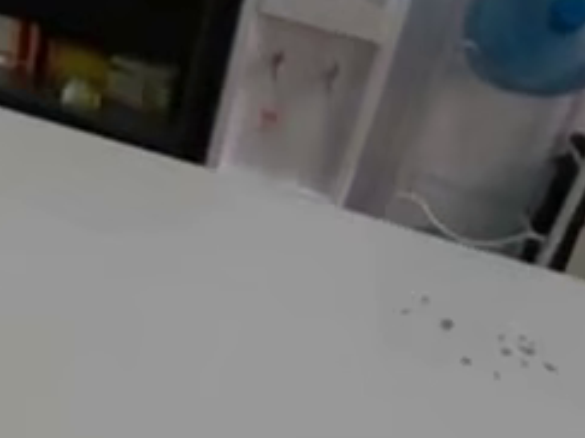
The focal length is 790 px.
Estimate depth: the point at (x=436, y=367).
0.49 m

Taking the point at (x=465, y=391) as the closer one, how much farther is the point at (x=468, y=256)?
0.19 m

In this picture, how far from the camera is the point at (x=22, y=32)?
1.88 m

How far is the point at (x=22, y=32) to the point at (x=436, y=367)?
1.66 m

